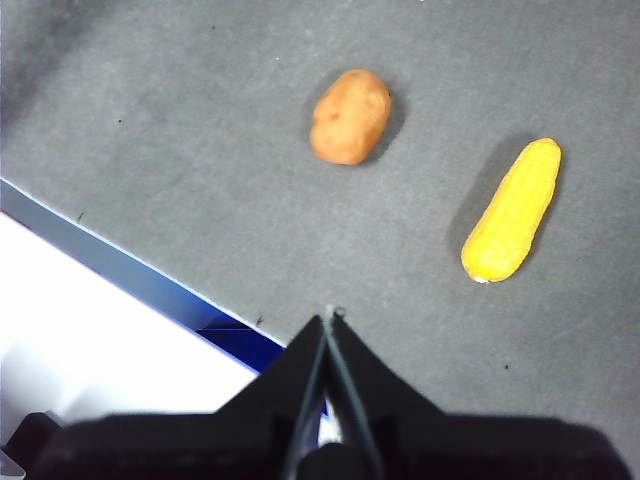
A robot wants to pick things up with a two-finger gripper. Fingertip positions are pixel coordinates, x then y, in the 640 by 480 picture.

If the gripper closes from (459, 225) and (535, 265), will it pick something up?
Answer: Yes

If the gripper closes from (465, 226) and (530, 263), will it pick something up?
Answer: Yes

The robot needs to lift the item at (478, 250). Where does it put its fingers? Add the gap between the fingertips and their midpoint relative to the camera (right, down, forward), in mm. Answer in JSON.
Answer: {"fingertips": [[477, 197], [548, 232]], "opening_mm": 63, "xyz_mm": [155, -20, 379]}

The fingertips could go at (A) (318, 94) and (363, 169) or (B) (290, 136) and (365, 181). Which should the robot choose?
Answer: A

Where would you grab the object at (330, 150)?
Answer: [[304, 134], [396, 101]]

